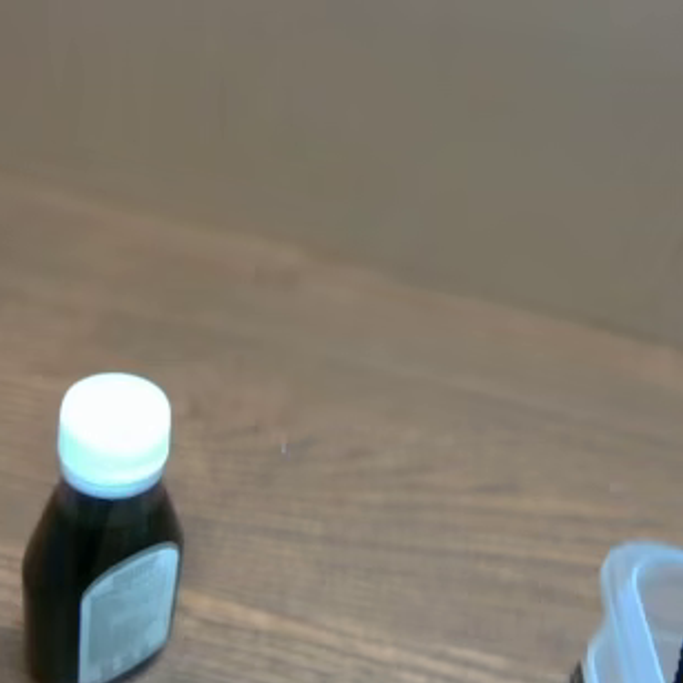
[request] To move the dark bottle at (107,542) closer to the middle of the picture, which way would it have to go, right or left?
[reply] right
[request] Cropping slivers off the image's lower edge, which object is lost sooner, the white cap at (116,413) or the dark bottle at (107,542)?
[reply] the dark bottle
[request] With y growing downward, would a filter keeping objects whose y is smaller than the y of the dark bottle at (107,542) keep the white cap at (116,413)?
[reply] yes
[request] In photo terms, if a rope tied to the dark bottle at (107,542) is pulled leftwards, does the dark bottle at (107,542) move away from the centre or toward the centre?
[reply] away from the centre
